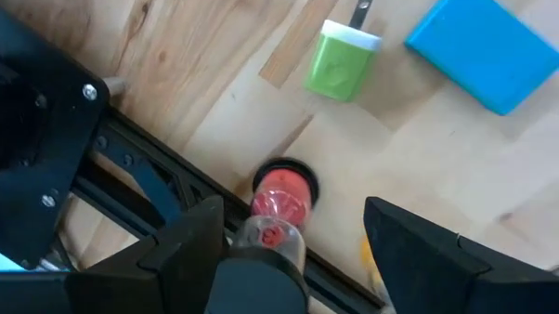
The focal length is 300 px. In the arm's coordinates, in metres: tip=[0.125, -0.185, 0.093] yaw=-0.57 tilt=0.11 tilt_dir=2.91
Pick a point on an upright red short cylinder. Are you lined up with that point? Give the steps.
Upright red short cylinder: at (279, 202)
Going straight down, the gripper lands at: (294, 134)
Gap right in the image: about -0.007 m
Gap up in the image: about -0.027 m
Image right, in the arm's axes = (cos(yaw), sin(yaw)) = (cos(-0.57), sin(-0.57)) = (0.842, -0.540)
Image up, in the arm's axes = (-sin(yaw), cos(yaw)) = (0.540, 0.842)
Move = gap right * image right + gap up * image up = -0.007 * (0.842, -0.540) + (-0.027) * (0.540, 0.842) = (-0.020, -0.019) m
Target = tip + move = (0.125, -0.185) + (-0.020, -0.019) = (0.105, -0.204) m
Length of the move = sqrt((-0.020)^2 + (-0.019)^2) = 0.028 m
Lined up (within 0.02 m)? 0.028 >= 0.02, so no
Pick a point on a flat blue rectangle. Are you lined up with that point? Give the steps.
Flat blue rectangle: at (485, 45)
Going straight down, the gripper lands at: (294, 134)
Gap right in the image: about 0.088 m
Gap up in the image: about 0.055 m
Image right, in the arm's axes = (cos(yaw), sin(yaw)) = (cos(-0.57), sin(-0.57)) = (0.842, -0.540)
Image up, in the arm's axes = (-sin(yaw), cos(yaw)) = (0.540, 0.842)
Move = gap right * image right + gap up * image up = 0.088 * (0.842, -0.540) + 0.055 * (0.540, 0.842) = (0.104, -0.001) m
Target = tip + move = (0.125, -0.185) + (0.104, -0.001) = (0.229, -0.186) m
Length of the move = sqrt(0.104^2 + (-0.001)^2) = 0.104 m
Lined up (within 0.02 m)? 0.104 >= 0.02, so no
